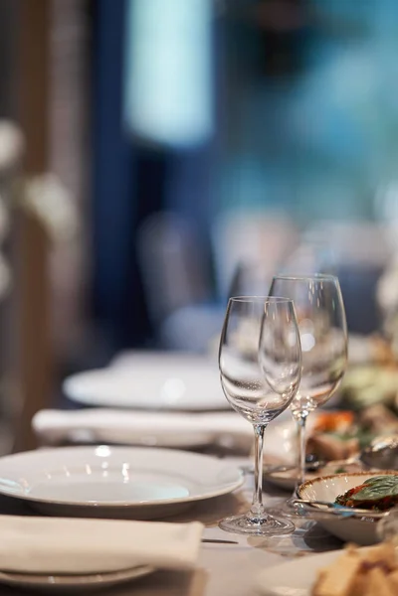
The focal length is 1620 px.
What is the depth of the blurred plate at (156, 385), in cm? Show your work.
Edge pixels: (63, 382), (221, 387)
Physical span ≈ 23.2 cm
Span in pixels = √((221 − 63)² + (387 − 382)²) = 158 px
Depth = focal length × physical span / span in pixels = 1620 × 23.2 / 158 = 237.9 cm
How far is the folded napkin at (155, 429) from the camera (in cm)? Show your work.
Edge pixels: (31, 423), (252, 432)
Physical span ≈ 26.5 cm
Span in pixels = √((252 − 31)² + (432 − 423)²) = 221 px
Depth = focal length × physical span / span in pixels = 1620 × 26.5 / 221 = 194.3 cm
